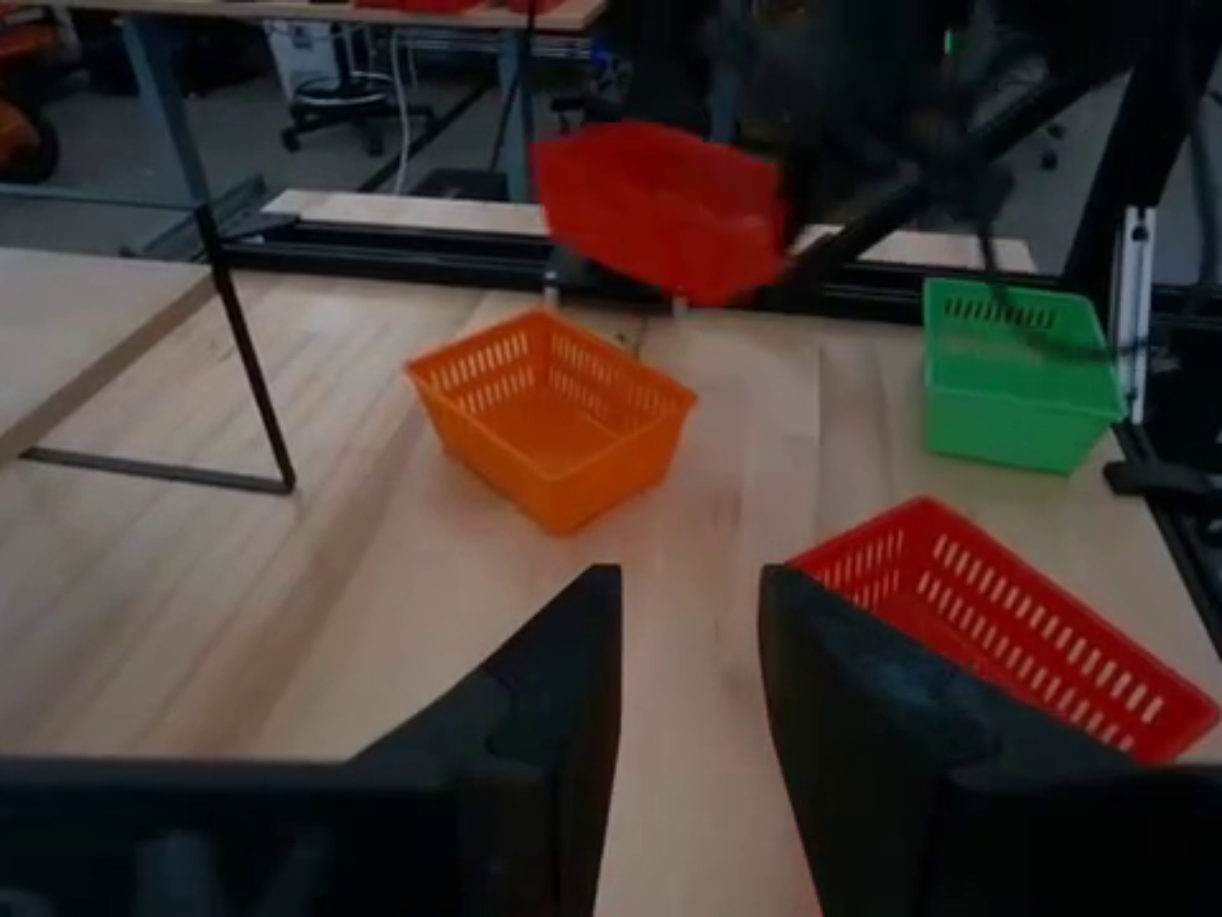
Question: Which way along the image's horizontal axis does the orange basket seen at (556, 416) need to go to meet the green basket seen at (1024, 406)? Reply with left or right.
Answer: Right

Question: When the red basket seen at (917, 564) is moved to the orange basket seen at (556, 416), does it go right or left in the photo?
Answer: Left

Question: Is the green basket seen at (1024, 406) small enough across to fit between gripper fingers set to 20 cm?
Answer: Yes

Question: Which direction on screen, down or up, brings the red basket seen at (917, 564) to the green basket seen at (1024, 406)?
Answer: Up

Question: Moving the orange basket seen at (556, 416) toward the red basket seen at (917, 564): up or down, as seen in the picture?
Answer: Down

